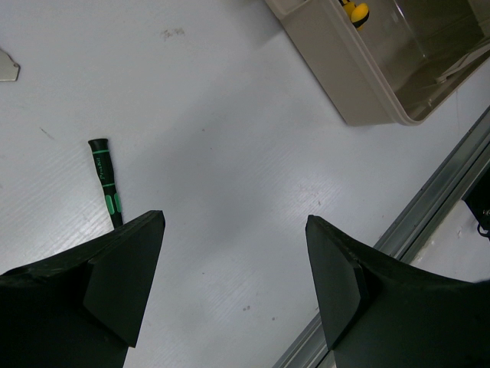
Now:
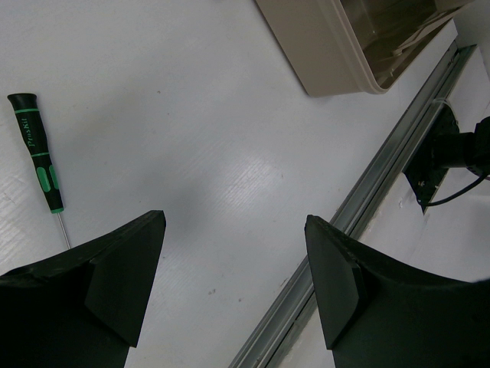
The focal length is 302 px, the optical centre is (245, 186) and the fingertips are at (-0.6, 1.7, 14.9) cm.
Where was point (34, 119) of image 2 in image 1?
[105, 158]
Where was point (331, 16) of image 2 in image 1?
[358, 57]
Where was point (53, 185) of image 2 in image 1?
[116, 209]
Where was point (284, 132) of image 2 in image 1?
[322, 161]
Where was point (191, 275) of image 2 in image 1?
[228, 291]
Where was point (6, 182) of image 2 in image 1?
[84, 206]
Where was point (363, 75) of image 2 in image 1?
[393, 108]
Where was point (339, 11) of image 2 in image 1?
[365, 52]
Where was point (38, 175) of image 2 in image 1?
[106, 201]
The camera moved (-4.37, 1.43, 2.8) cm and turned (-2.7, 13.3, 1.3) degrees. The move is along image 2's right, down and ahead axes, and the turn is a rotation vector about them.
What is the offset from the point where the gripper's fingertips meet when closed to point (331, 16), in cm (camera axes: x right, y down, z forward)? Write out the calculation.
Same point in image 1: (358, 57)
Lens distortion: small
With the camera's turn undone = (358, 57) rotated by (2.7, -13.3, -1.3) degrees = (282, 46)
Shift in x = 282 - 331 = -49 px
Pixels from centre = 282 - 245 = 37 px
Depth = (focal length * move right - pixels from centre * move ahead) / shift = (302 * (-4.37) - 37 * 2.8) / (-49) = (-1319.74 - 103.6) / (-49) = -1423.34 / (-49) = 29.0 cm
Right of the camera ≈ 8.5 cm
Down from the camera ≈ -16.6 cm
From the fingertips = (right, down, depth) - fingertips = (8.5, -16.6, 29.0) - (-0.6, 1.7, 14.9) = (9.1, -18.3, 14.1) cm
Between the fingers? no
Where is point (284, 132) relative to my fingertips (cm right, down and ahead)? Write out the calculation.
Same point in image 1: (322, 161)
Lens distortion: small
With the camera's turn undone = (322, 161) rotated by (2.7, -13.3, -1.3) degrees = (250, 147)
Shift in x = 250 - 284 = -34 px
Pixels from centre = 250 - 245 = 5 px
Depth = (focal length * move right - pixels from centre * move ahead) / shift = (302 * (-4.37) - 5 * 2.8) / (-34) = (-1319.74 - 14) / (-34) = -1333.74 / (-34) = 39.2 cm
Right of the camera = (x - centre x) * depth / focal length = (284 - 245) * 39.2 / 302 = 5.1 cm
Down from the camera = (y - centre y) * depth / focal length = (132 - 186) * 39.2 / 302 = -7.0 cm
From the fingertips = (right, down, depth) - fingertips = (5.1, -7.0, 39.2) - (-0.6, 1.7, 14.9) = (5.7, -8.7, 24.3) cm
Between the fingers? no
